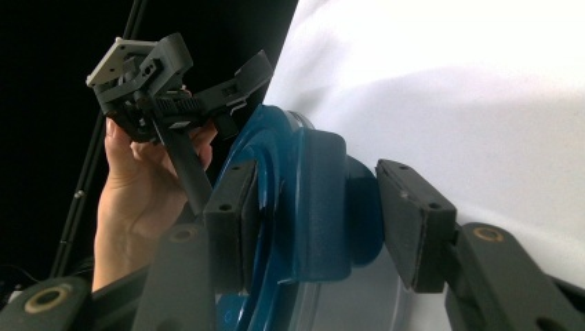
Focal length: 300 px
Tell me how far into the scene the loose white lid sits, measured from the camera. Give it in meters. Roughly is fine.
I can't find the loose white lid in this picture.
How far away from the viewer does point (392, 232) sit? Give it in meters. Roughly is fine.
~0.09 m
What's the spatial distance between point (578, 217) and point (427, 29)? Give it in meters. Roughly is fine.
~0.12 m
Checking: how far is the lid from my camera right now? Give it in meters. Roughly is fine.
~0.10 m
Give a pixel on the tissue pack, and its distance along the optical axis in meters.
I can't tell, because I don't see any tissue pack.
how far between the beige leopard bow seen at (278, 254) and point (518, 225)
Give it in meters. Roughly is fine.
The camera can't see the beige leopard bow from here.
